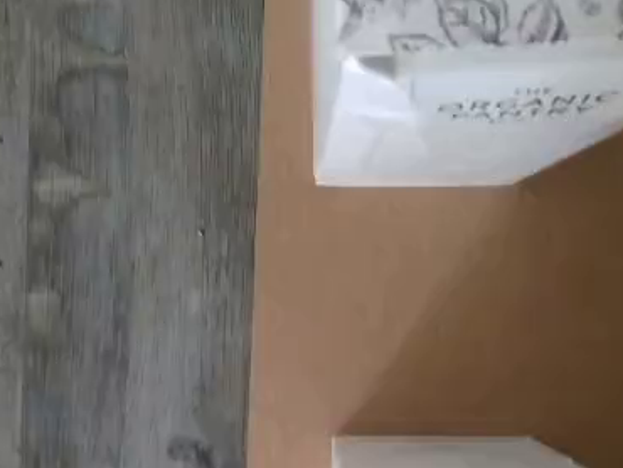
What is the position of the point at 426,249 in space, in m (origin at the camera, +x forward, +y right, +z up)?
(0.333, 0.038, -0.005)

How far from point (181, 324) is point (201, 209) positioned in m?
0.046

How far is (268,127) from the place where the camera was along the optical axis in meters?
0.338

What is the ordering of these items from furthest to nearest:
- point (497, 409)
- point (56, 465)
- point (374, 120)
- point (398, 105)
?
point (56, 465) → point (497, 409) → point (374, 120) → point (398, 105)

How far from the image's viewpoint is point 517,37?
0.149 meters

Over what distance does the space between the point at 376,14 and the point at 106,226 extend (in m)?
0.267

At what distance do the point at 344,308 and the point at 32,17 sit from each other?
0.590 ft

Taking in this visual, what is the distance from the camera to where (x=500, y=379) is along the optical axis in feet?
1.079

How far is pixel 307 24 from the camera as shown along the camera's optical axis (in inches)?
13.25

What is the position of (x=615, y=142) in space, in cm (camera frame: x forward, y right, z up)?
(33.4, 10.0, 3.0)

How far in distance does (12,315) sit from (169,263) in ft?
0.210

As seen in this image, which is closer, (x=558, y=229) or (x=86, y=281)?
(x=558, y=229)

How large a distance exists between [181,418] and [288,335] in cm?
8.9

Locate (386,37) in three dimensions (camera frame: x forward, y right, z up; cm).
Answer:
(15.2, 1.1, 2.9)

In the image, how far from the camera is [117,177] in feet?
1.323

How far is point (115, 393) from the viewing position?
1.305 feet

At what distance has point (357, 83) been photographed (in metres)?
0.167

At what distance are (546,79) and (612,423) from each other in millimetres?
197

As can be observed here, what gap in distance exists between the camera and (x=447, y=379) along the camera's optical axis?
32.9cm

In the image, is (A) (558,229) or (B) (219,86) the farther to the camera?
(B) (219,86)

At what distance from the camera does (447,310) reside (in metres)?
0.331

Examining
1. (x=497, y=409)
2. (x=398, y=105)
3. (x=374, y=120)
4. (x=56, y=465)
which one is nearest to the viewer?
(x=398, y=105)

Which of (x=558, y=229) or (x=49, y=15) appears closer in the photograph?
(x=558, y=229)
